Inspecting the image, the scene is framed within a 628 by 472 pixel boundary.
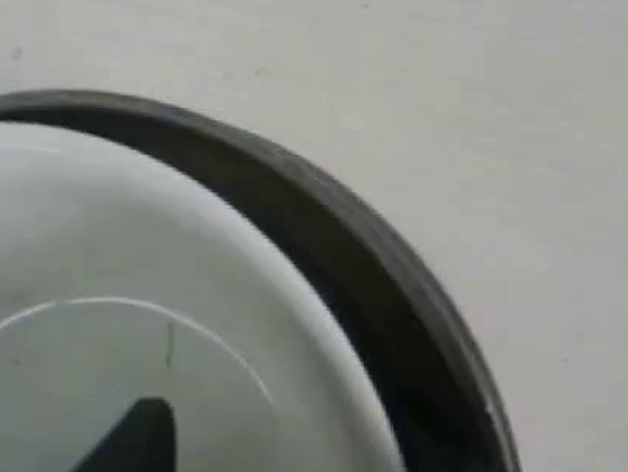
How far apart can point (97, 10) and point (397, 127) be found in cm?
9.7

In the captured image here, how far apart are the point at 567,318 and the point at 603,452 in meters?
0.029

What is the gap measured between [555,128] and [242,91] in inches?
3.12

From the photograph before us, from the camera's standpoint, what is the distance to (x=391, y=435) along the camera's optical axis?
0.371ft

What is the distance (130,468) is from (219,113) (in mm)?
130

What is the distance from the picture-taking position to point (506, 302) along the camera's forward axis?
17.7cm

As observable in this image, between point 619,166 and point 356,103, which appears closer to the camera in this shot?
point 619,166

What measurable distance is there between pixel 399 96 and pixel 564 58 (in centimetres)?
3.8

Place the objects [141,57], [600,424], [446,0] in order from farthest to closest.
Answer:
[141,57] > [446,0] > [600,424]

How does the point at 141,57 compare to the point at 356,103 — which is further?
the point at 141,57

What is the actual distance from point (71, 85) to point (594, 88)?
141 millimetres

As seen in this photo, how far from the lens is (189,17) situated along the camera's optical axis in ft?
0.695

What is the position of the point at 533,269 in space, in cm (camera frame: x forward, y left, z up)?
(17.6, -4.9, -0.8)

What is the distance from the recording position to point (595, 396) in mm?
169

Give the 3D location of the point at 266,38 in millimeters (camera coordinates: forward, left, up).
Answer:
(204, 13, 52)

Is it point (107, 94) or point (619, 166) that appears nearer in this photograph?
point (619, 166)

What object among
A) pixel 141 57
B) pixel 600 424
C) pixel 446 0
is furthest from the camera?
pixel 141 57

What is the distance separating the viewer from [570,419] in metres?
0.170

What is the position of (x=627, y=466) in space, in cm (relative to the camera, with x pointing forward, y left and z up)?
(16.6, -6.6, -4.9)

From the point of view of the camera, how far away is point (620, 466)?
0.166m

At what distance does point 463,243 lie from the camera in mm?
182

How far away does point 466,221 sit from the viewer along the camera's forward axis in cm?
18.2

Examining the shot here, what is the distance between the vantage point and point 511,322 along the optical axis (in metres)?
0.176
